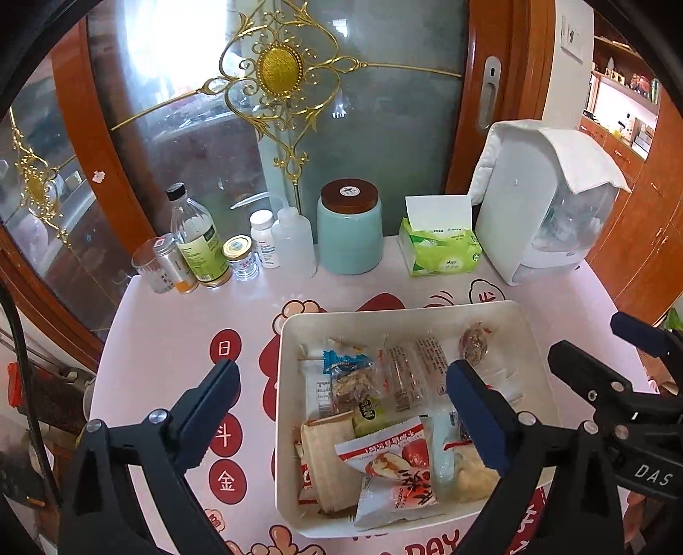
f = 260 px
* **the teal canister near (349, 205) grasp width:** 9.7 centimetres
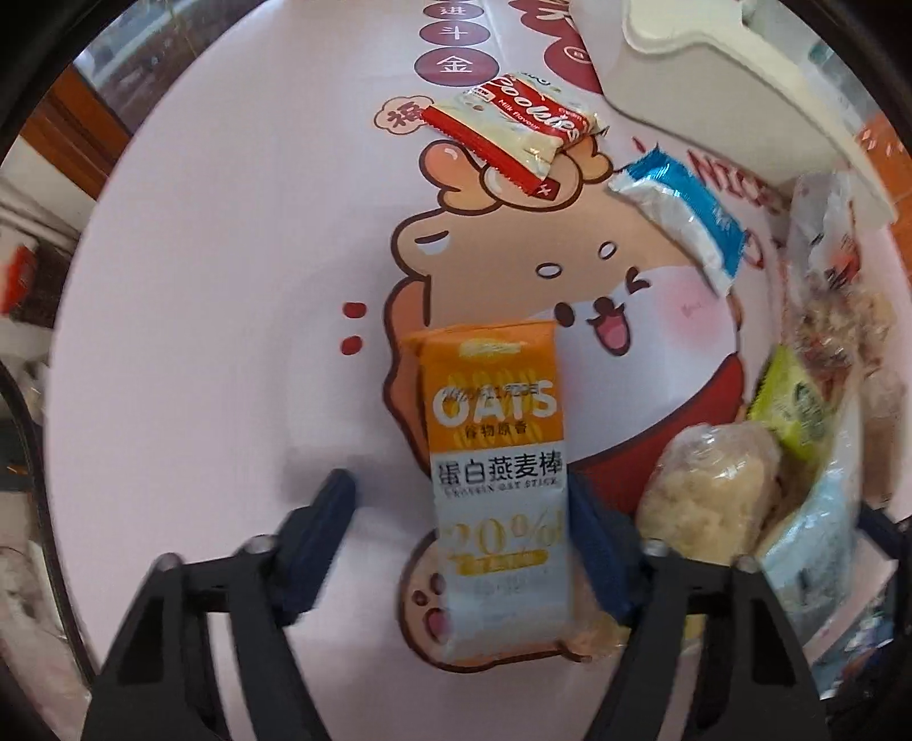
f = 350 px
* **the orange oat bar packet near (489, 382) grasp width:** 4.1 centimetres
